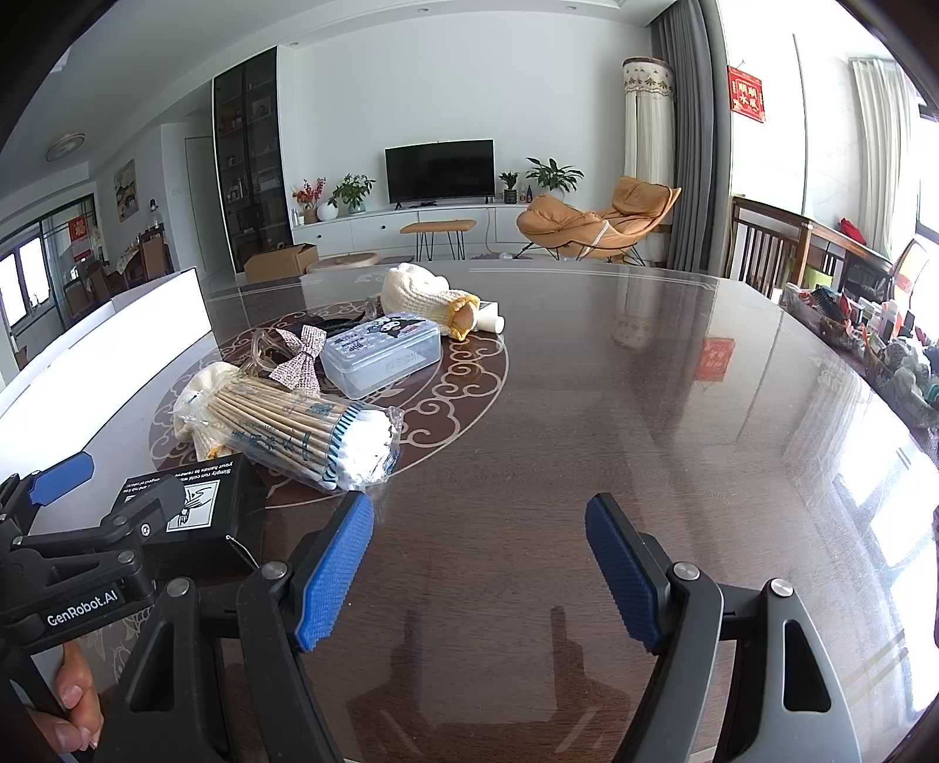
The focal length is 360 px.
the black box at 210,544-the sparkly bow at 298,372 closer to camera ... black box
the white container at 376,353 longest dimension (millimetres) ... 98
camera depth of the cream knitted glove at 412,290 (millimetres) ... 318
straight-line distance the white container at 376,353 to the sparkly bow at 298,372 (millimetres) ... 61
